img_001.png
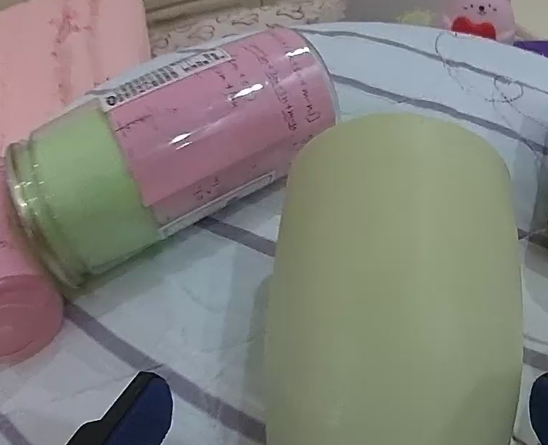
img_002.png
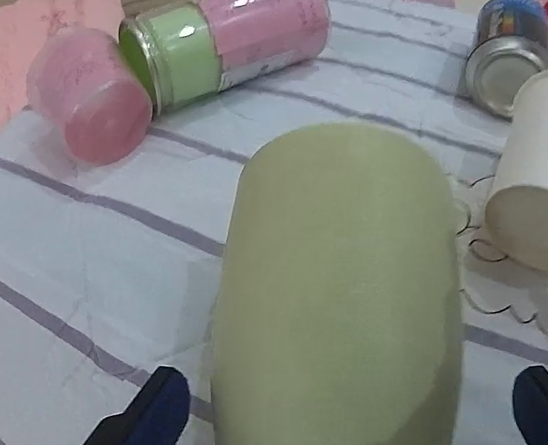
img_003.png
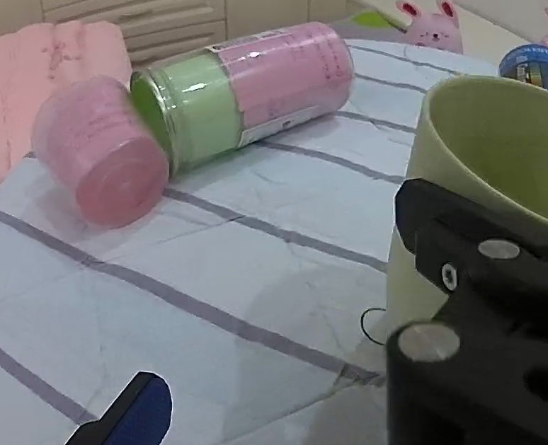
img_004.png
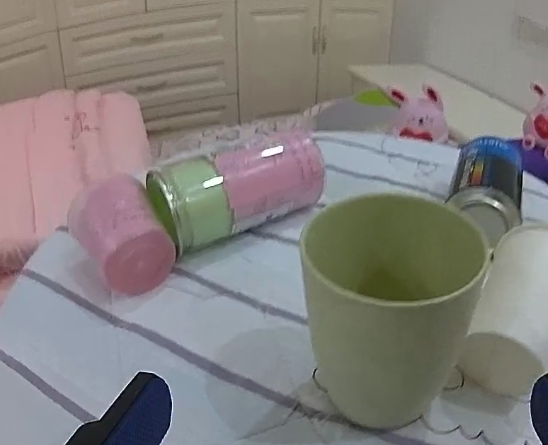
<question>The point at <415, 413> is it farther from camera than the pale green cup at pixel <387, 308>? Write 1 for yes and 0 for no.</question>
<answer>1</answer>
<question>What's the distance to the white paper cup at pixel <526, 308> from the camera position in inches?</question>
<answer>7.7</answer>
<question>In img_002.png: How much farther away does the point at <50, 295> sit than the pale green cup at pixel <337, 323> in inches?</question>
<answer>3.4</answer>
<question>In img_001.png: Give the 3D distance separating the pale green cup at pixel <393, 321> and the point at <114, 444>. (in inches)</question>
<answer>2.7</answer>
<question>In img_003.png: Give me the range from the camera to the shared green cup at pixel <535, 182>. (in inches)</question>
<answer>5.6</answer>
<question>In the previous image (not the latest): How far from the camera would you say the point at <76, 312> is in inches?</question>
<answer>7.4</answer>
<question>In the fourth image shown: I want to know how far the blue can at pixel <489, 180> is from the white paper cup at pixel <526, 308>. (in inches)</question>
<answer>5.1</answer>
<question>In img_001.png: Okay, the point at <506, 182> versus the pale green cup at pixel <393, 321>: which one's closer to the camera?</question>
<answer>pale green cup at pixel <393, 321></answer>
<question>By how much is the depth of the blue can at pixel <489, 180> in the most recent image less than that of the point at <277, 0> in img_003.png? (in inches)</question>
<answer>60.1</answer>
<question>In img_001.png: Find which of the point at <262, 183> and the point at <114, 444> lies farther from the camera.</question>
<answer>point at <262, 183></answer>
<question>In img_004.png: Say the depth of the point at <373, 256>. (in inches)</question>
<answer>8.5</answer>
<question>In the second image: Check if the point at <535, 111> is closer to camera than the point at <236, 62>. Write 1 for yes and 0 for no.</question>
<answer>1</answer>
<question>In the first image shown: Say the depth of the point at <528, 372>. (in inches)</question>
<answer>5.3</answer>
